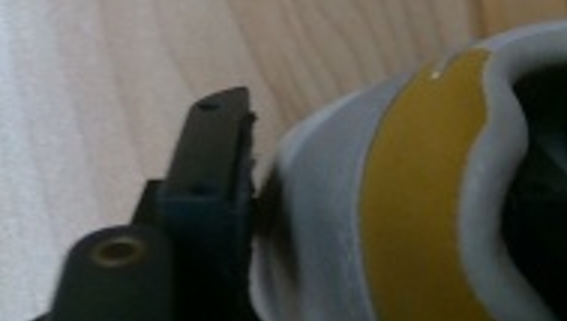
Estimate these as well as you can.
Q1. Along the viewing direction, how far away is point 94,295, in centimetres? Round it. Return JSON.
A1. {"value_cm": 6}

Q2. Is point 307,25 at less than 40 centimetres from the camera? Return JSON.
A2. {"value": true}

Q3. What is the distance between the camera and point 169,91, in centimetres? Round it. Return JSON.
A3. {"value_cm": 14}

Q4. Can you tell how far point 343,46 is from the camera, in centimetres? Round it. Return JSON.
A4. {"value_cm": 15}

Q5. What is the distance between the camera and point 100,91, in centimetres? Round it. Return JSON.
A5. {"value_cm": 14}

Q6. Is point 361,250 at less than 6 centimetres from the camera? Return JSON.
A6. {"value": false}

